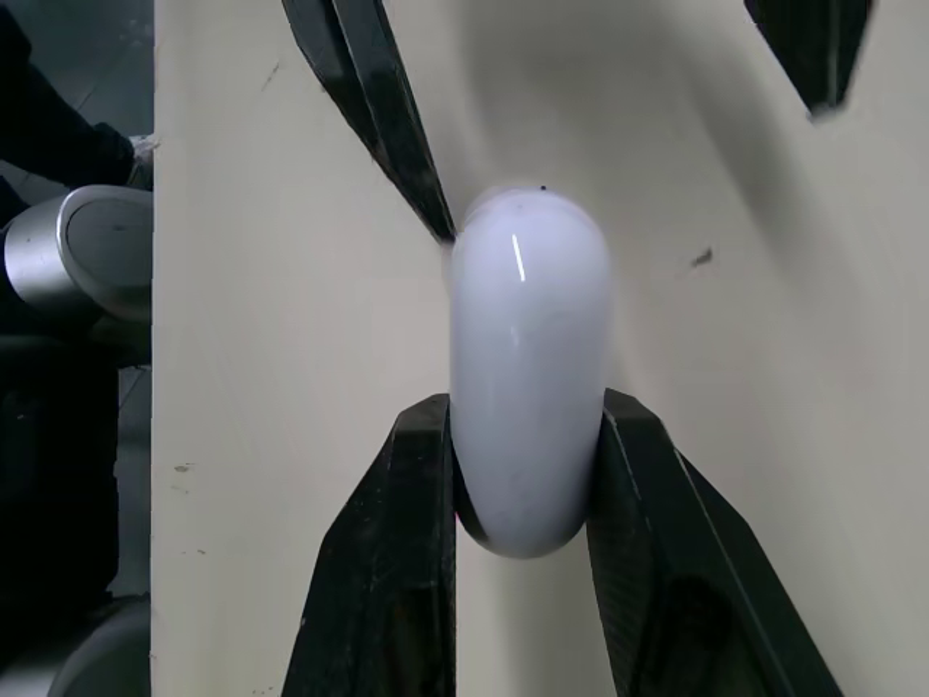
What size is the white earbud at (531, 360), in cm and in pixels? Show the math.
True size ~ 4.8 cm
Edge pixels: (531, 189), (531, 555)
Size in the image = 555 - 189 = 366 px
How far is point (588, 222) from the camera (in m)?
0.074
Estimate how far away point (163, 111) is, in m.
0.195
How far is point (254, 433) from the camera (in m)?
0.159
